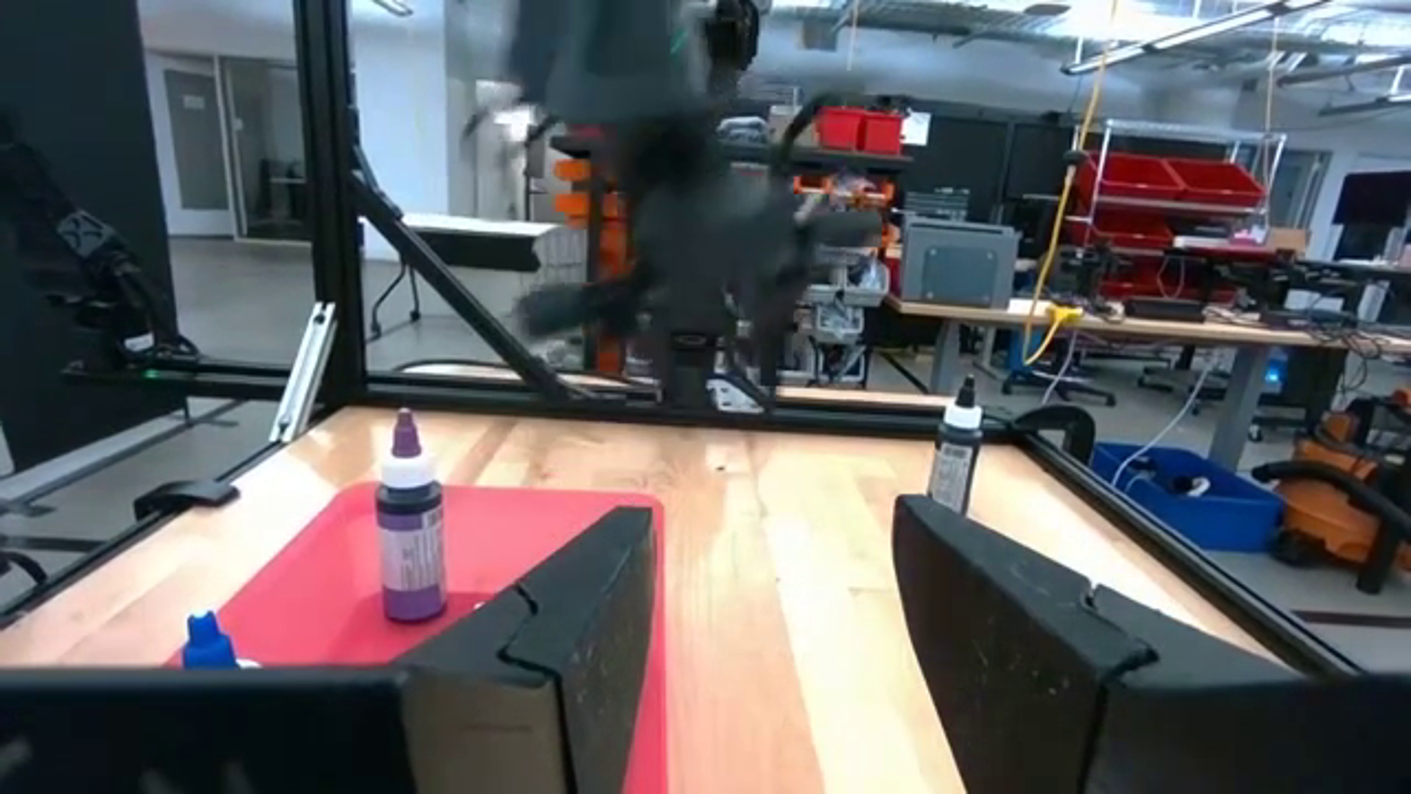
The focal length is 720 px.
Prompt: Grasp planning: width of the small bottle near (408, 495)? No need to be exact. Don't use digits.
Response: thirty-two millimetres

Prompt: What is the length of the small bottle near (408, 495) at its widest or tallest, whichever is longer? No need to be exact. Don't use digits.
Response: one hundred twenty millimetres

